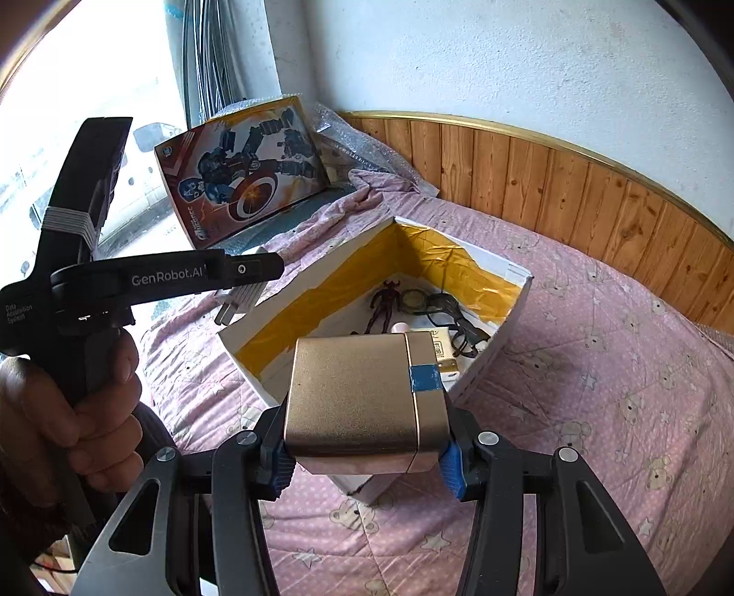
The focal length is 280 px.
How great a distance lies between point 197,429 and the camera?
1.058ft

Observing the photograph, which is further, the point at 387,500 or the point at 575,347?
the point at 575,347

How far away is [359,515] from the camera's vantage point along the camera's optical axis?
24.2 cm

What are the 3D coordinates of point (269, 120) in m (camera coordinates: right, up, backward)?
(-0.273, 0.532, -0.626)

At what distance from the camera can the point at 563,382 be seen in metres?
0.312

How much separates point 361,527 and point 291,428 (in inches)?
9.53

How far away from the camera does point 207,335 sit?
0.447 m

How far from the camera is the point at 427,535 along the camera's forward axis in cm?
21.7

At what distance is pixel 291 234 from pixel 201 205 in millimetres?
270

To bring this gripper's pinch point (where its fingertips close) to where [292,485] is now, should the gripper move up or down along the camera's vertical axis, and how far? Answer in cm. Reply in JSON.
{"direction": "down", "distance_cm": 16.3}

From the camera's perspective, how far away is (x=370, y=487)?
0.181 metres

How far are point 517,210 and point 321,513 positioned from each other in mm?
690

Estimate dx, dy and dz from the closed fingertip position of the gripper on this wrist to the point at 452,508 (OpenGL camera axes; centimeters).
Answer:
(8.9, -17.2, -10.5)

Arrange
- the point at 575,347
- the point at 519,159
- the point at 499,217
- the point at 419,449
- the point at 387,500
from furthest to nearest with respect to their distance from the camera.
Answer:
1. the point at 499,217
2. the point at 519,159
3. the point at 575,347
4. the point at 387,500
5. the point at 419,449

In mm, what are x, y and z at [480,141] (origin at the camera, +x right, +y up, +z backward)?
(261, 388, -527)

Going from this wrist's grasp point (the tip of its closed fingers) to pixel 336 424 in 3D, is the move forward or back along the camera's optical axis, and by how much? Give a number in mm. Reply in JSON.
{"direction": "back", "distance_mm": 46}

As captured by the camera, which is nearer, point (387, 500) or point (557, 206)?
point (387, 500)

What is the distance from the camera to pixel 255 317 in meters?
0.313

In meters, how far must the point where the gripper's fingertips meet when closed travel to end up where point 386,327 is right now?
0.279

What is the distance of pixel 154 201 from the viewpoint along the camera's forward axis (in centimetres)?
285.6

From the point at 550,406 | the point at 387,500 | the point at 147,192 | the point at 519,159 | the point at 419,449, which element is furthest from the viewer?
the point at 147,192

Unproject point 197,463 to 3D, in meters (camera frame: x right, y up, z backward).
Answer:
(-0.050, -0.046, -0.064)

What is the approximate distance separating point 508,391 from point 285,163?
2.493ft

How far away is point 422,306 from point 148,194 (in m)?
4.167

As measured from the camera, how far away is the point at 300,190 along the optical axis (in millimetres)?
749

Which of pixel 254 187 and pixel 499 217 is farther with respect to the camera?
pixel 254 187

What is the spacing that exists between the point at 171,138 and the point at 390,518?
874 millimetres
